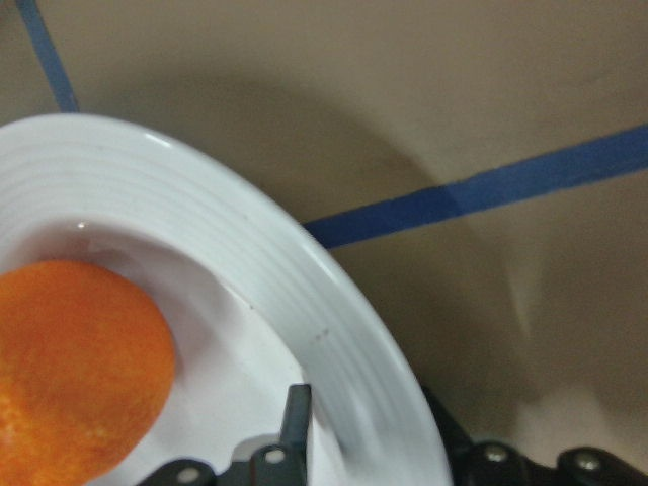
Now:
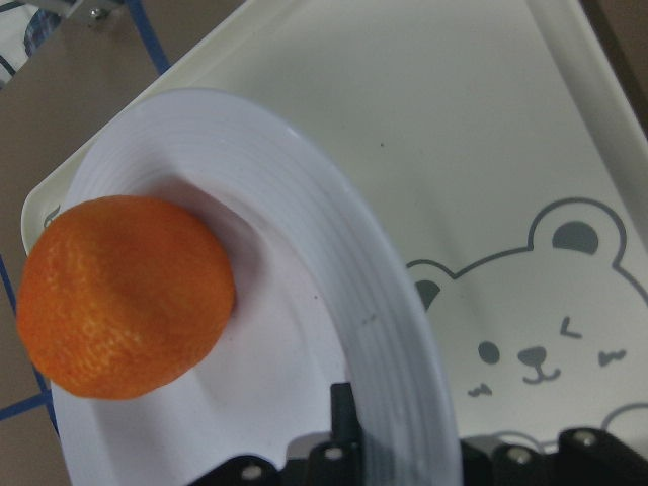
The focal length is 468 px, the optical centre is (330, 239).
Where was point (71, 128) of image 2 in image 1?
out of view
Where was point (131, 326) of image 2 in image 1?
moved
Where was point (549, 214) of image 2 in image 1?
out of view
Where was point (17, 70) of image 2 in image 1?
out of view
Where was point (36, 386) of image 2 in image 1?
out of view
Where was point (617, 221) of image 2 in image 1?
out of view
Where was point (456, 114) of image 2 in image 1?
out of view
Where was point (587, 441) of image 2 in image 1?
on the gripper
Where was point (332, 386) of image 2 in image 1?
moved
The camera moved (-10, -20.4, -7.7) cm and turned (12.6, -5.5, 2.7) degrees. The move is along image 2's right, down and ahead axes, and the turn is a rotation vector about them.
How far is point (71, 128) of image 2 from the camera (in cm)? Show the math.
Same point in image 1: out of view, so can't triangulate
Depth by eye ≈ 33.1 cm
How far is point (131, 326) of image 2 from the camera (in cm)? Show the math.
Same point in image 1: it moved, so can't triangulate
Depth by eye ≈ 14.5 cm
